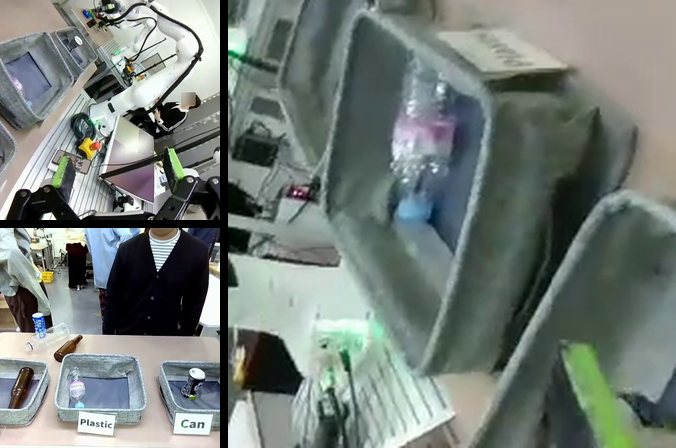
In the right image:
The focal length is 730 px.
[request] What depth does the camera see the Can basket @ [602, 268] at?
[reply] Looks like 391 mm.
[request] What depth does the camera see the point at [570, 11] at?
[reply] Looks like 559 mm.
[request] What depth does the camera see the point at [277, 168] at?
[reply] Looks like 2508 mm.
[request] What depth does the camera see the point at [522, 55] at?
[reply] Looks like 555 mm.
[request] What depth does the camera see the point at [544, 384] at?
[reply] Looks like 422 mm.
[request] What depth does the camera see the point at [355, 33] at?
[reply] Looks like 649 mm.
